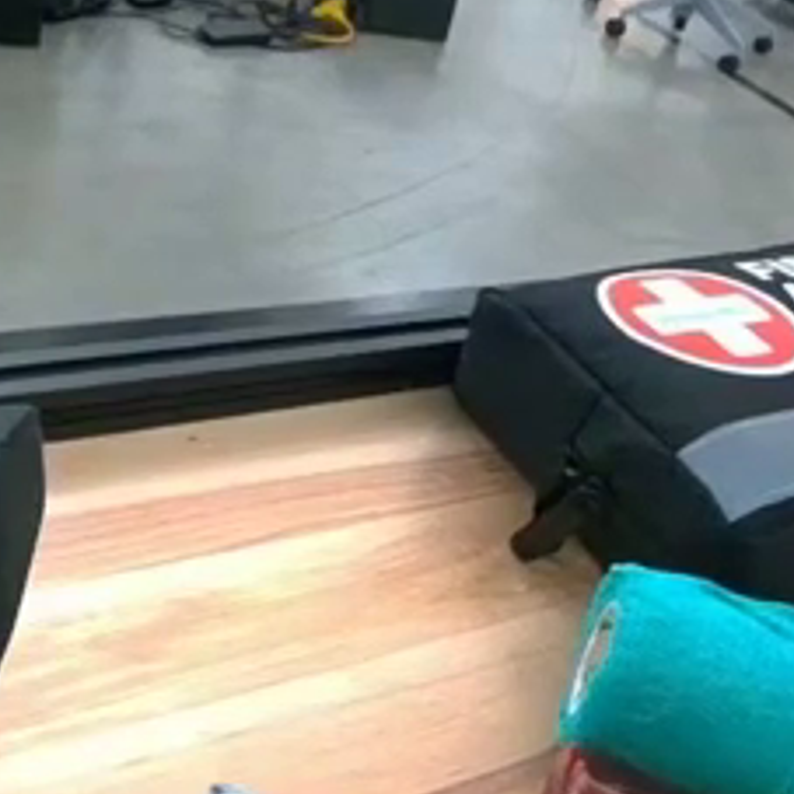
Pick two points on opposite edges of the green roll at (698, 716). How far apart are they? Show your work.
Actual size ≈ 4.5 cm
Edges: (678, 788), (733, 597)
Apparent size = √((733 − 678)² + (788 − 597)²) = 199 px
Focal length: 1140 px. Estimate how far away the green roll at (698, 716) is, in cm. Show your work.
Distance from the camera = focal length × actual size / apparent size = 1140 × 4.5 / 199 = 25.8 cm
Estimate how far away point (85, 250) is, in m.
2.022
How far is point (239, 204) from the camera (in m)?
2.278
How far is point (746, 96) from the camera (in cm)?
351.0
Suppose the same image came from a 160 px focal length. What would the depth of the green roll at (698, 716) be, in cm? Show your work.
Distance from the camera = focal length × actual size / apparent size = 160 × 4.5 / 199 = 3.6 cm
